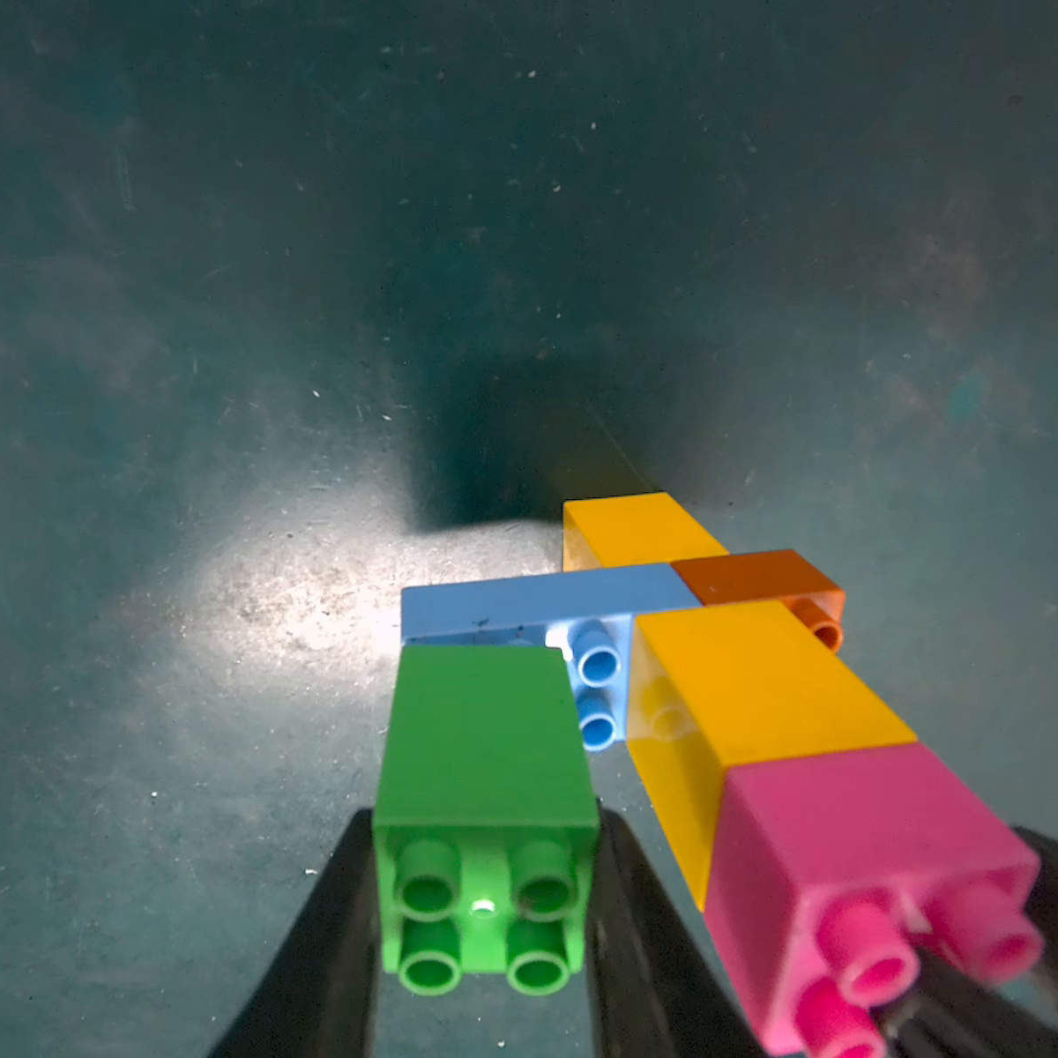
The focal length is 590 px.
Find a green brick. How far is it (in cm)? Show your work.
Position in the image: (486, 821)
Endpoints: (373, 820), (598, 820)
Size in the image = 598 - 373 = 225 px
Real size ≈ 3.1 cm
Distance = focal length * real size / size in the image = 590 * 3.1 / 225 = 8.1 cm
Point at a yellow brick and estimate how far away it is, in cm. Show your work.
Position in the image: (745, 692)
Endpoints: (644, 784), (821, 644)
Size in the image = sqrt((821 - 644)^2 + (784 - 644)^2) = 226 px
Real size ≈ 4.2 cm
Distance = focal length * real size / size in the image = 590 * 4.2 / 226 = 11.0 cm
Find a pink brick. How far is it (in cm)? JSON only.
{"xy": [862, 857], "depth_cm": 7.9}
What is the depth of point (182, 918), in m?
0.21
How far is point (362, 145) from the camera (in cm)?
13.3
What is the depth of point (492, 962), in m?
0.09
